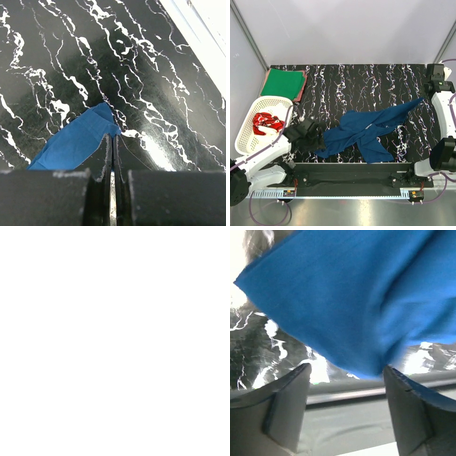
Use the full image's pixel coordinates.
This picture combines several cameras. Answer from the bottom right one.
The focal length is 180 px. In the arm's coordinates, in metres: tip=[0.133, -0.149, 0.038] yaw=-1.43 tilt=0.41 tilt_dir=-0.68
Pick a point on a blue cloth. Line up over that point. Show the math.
Blue cloth: pixel (363, 300)
Where the gripper would land: (339, 351)
Error right in the picture ~ 0.021 m
Error up in the picture ~ 0.047 m
Picture right, in the arm's axes = (cos(yaw), sin(yaw)) = (cos(-1.43), sin(-1.43)) = (0.140, -0.990)
Picture up, in the arm's axes = (-sin(yaw), cos(yaw)) = (0.990, 0.140)
Move = error right * picture right + error up * picture up = 0.021 * (0.140, -0.990) + 0.047 * (0.990, 0.140) = (0.049, -0.014) m
New position = tip + move = (0.133, -0.149) + (0.049, -0.014) = (0.182, -0.163) m
Length of the move = sqrt(0.049**2 + (-0.014)**2) = 0.051 m
Lined up to begin with (within 0.02 m)? 0.051 >= 0.02, so no
